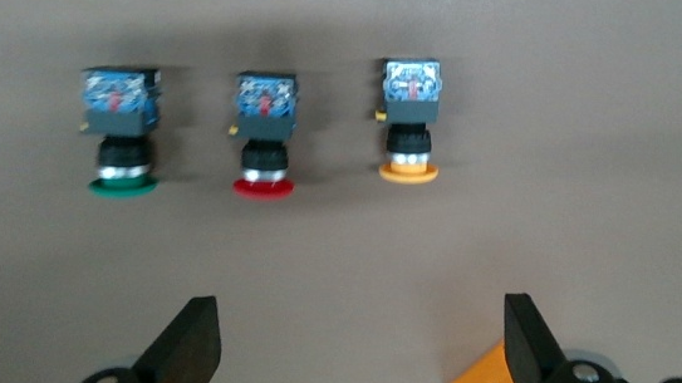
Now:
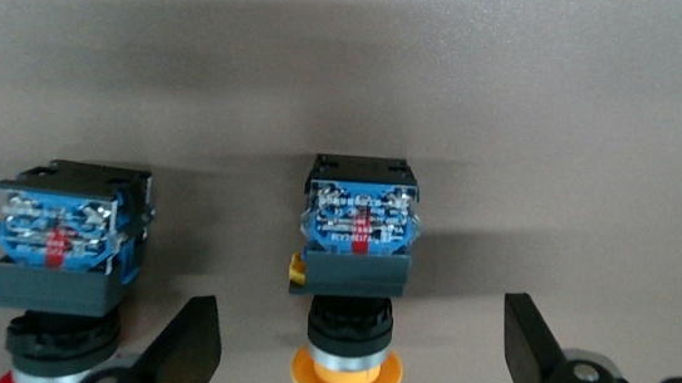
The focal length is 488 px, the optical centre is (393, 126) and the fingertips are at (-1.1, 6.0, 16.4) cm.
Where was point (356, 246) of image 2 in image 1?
[410, 95]
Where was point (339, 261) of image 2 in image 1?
[403, 104]
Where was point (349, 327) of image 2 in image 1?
[409, 139]
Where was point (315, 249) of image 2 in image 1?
[390, 98]
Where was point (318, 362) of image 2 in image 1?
[393, 161]
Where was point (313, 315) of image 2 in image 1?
[389, 137]
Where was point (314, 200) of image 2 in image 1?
[387, 74]
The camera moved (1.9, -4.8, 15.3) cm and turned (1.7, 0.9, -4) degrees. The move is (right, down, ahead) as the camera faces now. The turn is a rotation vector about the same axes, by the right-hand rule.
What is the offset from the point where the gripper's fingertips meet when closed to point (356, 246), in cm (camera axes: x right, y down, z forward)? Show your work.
Match in image 1: (410, 95)
Lens distortion: small
Corrected for the turn = (410, 95) rotated by (-1.7, -0.9, 4) degrees = (404, 111)
Parallax in y = 111 − 246 = -135 px
Pixels from centre = 111 − 126 = -15 px
Depth = (focal length × move down − pixels from centre × move ahead) / parallax = (488 × (-4.8) − (-15) × 15.3) / (-135) = (-2342.4 − (-229.5)) / (-135) = -2112.9 / (-135) = 15.7 cm
Right of the camera = (x − centre x) × depth / focal length = (356 − 393) × 15.7 / 488 = -1.2 cm
Down from the camera = (y − centre y) × depth / focal length = (246 − 126) × 15.7 / 488 = 3.9 cm
Offset = (right, down, depth) − fingertips = (-1.2, 3.9, 15.7) − (-1.1, 6.0, 16.4) = (-0.1, -2.1, -0.7) cm
Would the fingertips close on that exact spot? no
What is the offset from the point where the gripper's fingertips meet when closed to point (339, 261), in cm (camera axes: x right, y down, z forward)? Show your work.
Match in image 1: (403, 104)
Lens distortion: small
Corrected for the turn = (403, 104) rotated by (-1.7, -0.9, 4) degrees = (396, 119)
Parallax in y = 119 − 261 = -142 px
Pixels from centre = 119 − 126 = -7 px
Depth = (focal length × move down − pixels from centre × move ahead) / parallax = (488 × (-4.8) − (-7) × 15.3) / (-142) = (-2342.4 − (-107.1)) / (-142) = -2235.3 / (-142) = 15.7 cm
Right of the camera = (x − centre x) × depth / focal length = (339 − 393) × 15.7 / 488 = -1.7 cm
Down from the camera = (y − centre y) × depth / focal length = (261 − 126) × 15.7 / 488 = 4.3 cm
Offset = (right, down, depth) − fingertips = (-1.7, 4.3, 15.7) − (-1.1, 6.0, 16.4) = (-0.6, -1.7, -0.7) cm
Would the fingertips close on that exact spot? maybe
